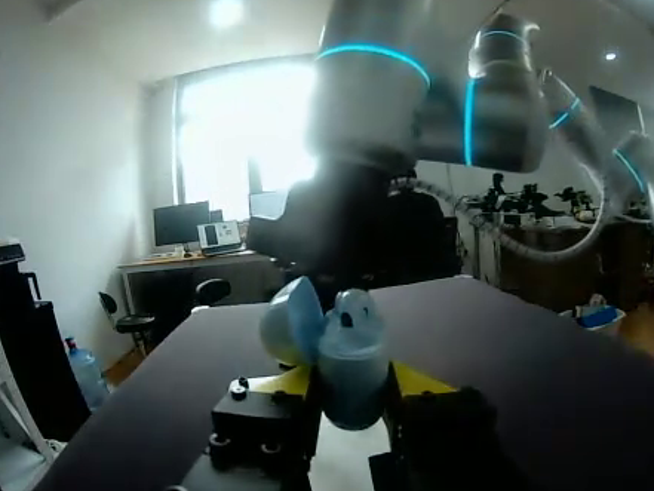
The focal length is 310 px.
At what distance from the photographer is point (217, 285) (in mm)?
1876

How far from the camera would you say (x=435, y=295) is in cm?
61.4

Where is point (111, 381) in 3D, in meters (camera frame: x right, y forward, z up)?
(-1.544, 1.667, -0.950)

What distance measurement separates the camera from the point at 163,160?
2770 millimetres

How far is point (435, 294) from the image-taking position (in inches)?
24.49

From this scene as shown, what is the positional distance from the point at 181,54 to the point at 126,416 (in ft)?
9.688

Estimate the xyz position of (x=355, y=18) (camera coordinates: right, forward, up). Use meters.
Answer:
(0.018, 0.190, 0.171)

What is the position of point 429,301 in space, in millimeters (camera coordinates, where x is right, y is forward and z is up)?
(201, 587, -112)

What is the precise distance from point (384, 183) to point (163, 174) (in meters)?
3.151

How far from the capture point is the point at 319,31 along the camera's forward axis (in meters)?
2.245

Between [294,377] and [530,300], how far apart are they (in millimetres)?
2069

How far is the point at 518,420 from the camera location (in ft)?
0.680

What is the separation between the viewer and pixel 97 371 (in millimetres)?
1291

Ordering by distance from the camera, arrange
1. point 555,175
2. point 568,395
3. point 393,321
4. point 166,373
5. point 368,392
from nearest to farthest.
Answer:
point 368,392 < point 568,395 < point 166,373 < point 393,321 < point 555,175

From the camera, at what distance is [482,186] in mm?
2839

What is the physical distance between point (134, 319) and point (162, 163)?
168.3cm

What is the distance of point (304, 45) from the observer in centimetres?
245.0

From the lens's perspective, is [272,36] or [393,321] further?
[272,36]

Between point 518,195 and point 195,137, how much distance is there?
2857 mm

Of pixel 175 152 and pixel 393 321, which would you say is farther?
pixel 175 152

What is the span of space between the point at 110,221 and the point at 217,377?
7.991 ft

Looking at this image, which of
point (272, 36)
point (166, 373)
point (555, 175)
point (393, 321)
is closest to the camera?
point (166, 373)

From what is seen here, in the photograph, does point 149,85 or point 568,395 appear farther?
point 149,85
